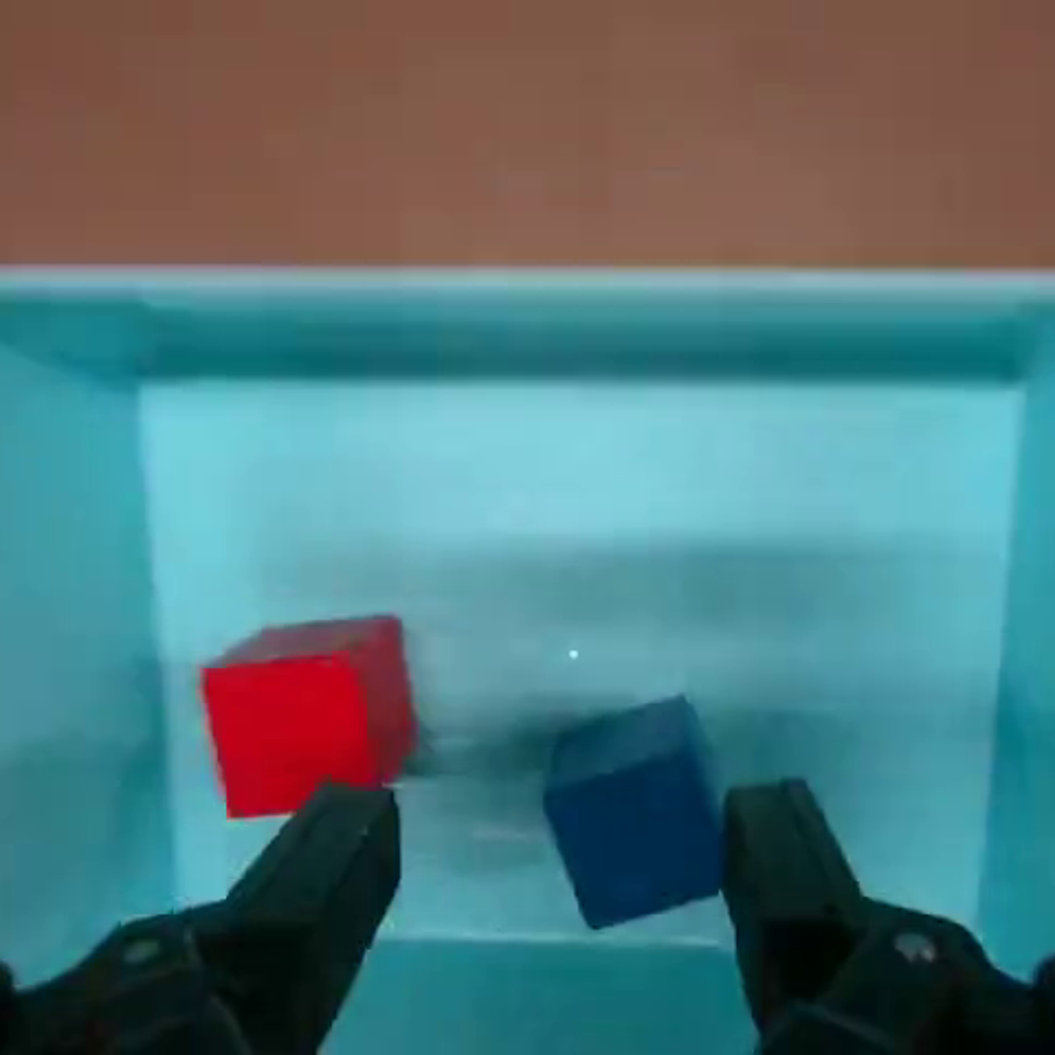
Prompt: If the blue block at 629,792 were nudged slightly to the left in the image, would the gap between it and the red block at 308,702 in the photo shrink? Answer in JSON.
Response: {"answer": "yes"}

Prompt: If this photo were rotated 90 degrees clockwise, would the red block at 308,702 be below or above the blue block at 629,792? Answer in JSON.
Response: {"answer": "above"}

Prompt: If the camera pans steadily, which direction, left or right, makes the box at 917,522 drop out of view soonest? Answer in JSON.
Response: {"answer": "left"}

